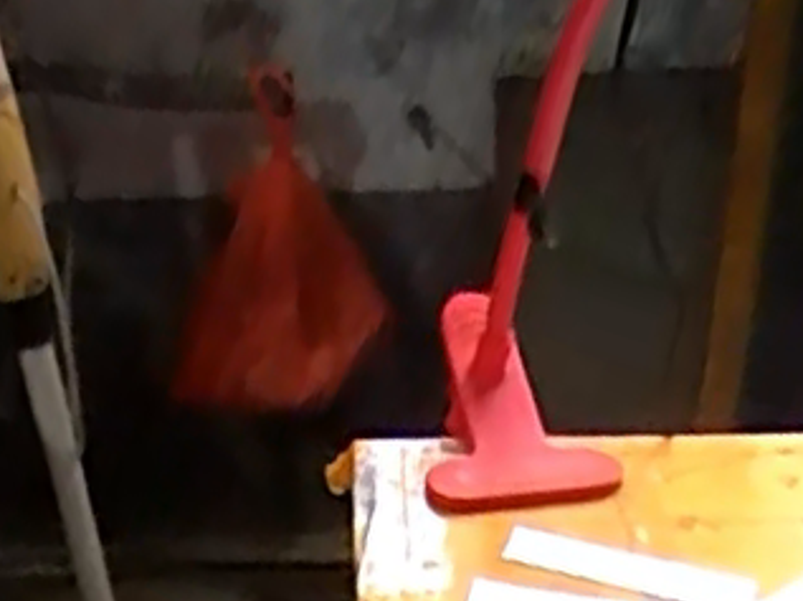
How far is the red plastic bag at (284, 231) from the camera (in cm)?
156.0
